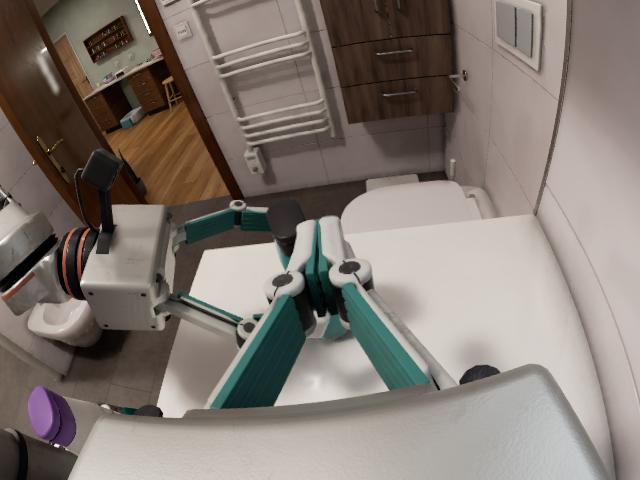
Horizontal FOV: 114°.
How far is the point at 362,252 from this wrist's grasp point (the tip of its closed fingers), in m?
0.249

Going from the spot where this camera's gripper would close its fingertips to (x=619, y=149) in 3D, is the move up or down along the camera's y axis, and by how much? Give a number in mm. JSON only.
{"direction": "up", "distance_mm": 82}

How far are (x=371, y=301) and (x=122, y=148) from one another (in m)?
4.508

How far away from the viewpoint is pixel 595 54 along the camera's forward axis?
0.579 feet

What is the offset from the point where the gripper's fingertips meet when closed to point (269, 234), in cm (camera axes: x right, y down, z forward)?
(-27.6, -3.5, 156.7)

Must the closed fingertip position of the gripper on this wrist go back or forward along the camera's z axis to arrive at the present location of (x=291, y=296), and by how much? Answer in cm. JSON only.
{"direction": "back", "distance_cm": 5.4}

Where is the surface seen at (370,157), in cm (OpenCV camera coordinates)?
(28.3, -46.2, 174.6)

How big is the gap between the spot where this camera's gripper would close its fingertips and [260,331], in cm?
7.8

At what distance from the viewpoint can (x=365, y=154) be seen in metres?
1.734

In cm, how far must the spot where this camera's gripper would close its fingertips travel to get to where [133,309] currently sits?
15.3

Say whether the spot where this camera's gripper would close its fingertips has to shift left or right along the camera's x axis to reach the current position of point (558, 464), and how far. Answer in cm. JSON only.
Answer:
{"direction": "right", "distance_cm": 3.2}

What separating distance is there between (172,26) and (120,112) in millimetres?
4114

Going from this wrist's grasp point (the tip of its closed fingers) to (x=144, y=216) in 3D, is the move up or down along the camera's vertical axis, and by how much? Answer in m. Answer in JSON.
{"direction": "up", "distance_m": 0.025}

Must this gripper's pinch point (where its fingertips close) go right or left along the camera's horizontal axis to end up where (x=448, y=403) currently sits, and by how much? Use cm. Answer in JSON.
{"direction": "right", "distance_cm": 1.9}

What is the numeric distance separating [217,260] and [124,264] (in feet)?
0.868

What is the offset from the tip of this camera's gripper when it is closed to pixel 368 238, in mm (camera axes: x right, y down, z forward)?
(64, -7, 257)

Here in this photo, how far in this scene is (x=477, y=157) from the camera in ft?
3.598

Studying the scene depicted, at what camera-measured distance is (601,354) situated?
224 mm

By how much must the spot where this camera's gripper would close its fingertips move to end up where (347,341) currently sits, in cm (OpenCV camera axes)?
(2.9, 10.5, 16.4)

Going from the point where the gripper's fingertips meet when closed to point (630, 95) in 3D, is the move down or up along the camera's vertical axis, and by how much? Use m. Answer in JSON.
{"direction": "up", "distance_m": 0.119}
